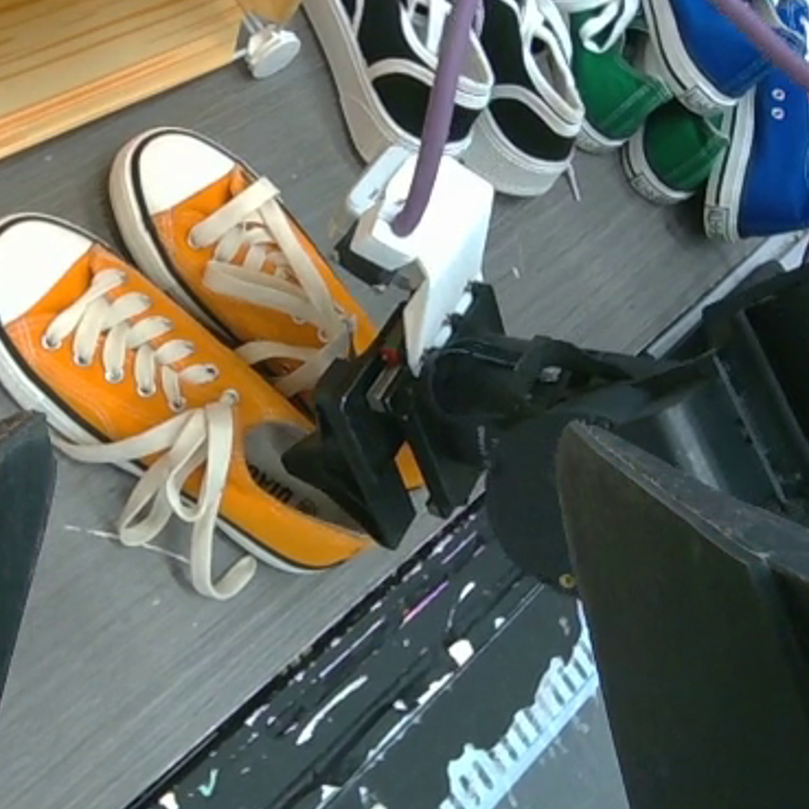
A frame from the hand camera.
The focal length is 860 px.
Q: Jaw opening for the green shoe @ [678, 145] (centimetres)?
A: 6.7
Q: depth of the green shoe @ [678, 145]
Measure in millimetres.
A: 613
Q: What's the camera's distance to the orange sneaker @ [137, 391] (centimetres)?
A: 41.6
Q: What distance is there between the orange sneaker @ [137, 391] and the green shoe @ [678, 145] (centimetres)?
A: 43.0
